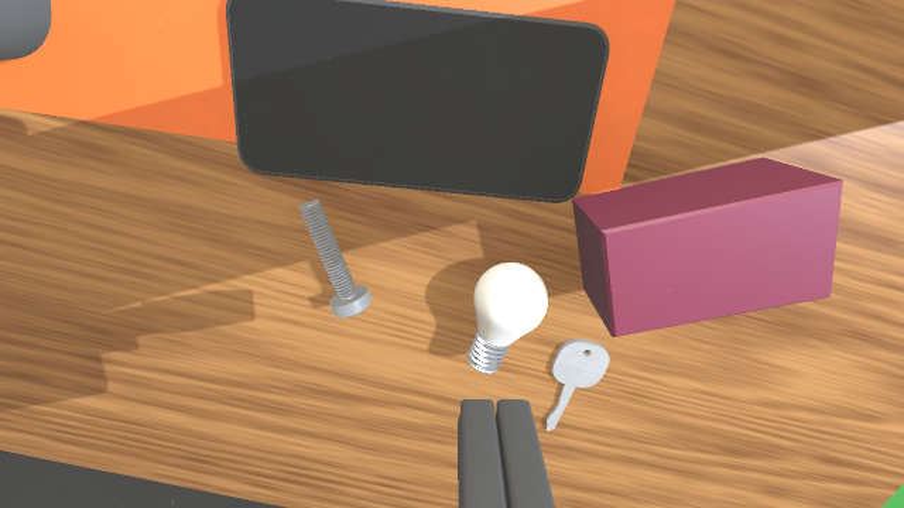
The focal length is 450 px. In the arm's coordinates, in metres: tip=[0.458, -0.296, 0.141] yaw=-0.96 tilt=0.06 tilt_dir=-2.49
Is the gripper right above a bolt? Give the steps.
Bolt: pixel (335, 264)
Spot straight below the gripper: (474, 252)
Error right in the picture: about -0.064 m
Error up in the picture: about -0.002 m
Picture right, in the arm's axes = (cos(yaw), sin(yaw)) = (cos(-0.96), sin(-0.96)) = (0.574, -0.819)
Picture up, in the arm's axes = (-sin(yaw), cos(yaw)) = (0.819, 0.574)
Move = error right * picture right + error up * picture up = -0.064 * (0.574, -0.819) + (-0.002) * (0.819, 0.574) = (-0.038, 0.051) m
Target = tip + move = (0.458, -0.296) + (-0.038, 0.051) = (0.420, -0.245) m
Distance to move = sqrt((-0.038)^2 + 0.051^2) = 0.064 m
Lined up (within 0.02 m)? 0.064 >= 0.02, so no
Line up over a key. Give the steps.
Key: pixel (577, 371)
Spot straight below the gripper: (474, 252)
Error right in the picture: about 0.056 m
Error up in the picture: about -0.067 m
Picture right, in the arm's axes = (cos(yaw), sin(yaw)) = (cos(-0.96), sin(-0.96)) = (0.574, -0.819)
Picture up, in the arm's axes = (-sin(yaw), cos(yaw)) = (0.819, 0.574)
Move = error right * picture right + error up * picture up = 0.056 * (0.574, -0.819) + (-0.067) * (0.819, 0.574) = (-0.023, -0.084) m
Target = tip + move = (0.458, -0.296) + (-0.023, -0.084) = (0.435, -0.380) m
Distance to move = sqrt((-0.023)^2 + (-0.084)^2) = 0.087 m
Lined up before the move (within 0.02 m)? 0.087 >= 0.02, so no
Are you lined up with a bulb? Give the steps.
Bulb: pixel (504, 312)
Spot straight below the gripper: (474, 252)
Error right in the picture: about 0.012 m
Error up in the picture: about -0.014 m
Picture right, in the arm's axes = (cos(yaw), sin(yaw)) = (cos(-0.96), sin(-0.96)) = (0.574, -0.819)
Picture up, in the arm's axes = (-sin(yaw), cos(yaw)) = (0.819, 0.574)
Move = error right * picture right + error up * picture up = 0.012 * (0.574, -0.819) + (-0.014) * (0.819, 0.574) = (-0.005, -0.018) m
Target = tip + move = (0.458, -0.296) + (-0.005, -0.018) = (0.453, -0.314) m
Distance to move = sqrt((-0.005)^2 + (-0.018)^2) = 0.019 m
Lined up (within 0.02 m)? 0.019 < 0.02, so yes
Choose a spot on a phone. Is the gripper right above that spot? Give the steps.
Phone: pixel (415, 96)
Spot straight below the gripper: (474, 252)
Error right in the picture: about -0.026 m
Error up in the picture: about 0.071 m
Picture right, in the arm's axes = (cos(yaw), sin(yaw)) = (cos(-0.96), sin(-0.96)) = (0.574, -0.819)
Picture up, in the arm's axes = (-sin(yaw), cos(yaw)) = (0.819, 0.574)
Move = error right * picture right + error up * picture up = -0.026 * (0.574, -0.819) + 0.071 * (0.819, 0.574) = (0.043, 0.062) m
Target = tip + move = (0.458, -0.296) + (0.043, 0.062) = (0.501, -0.234) m
Distance to move = sqrt(0.043^2 + 0.062^2) = 0.075 m
Lined up (within 0.02 m)? 0.075 >= 0.02, so no
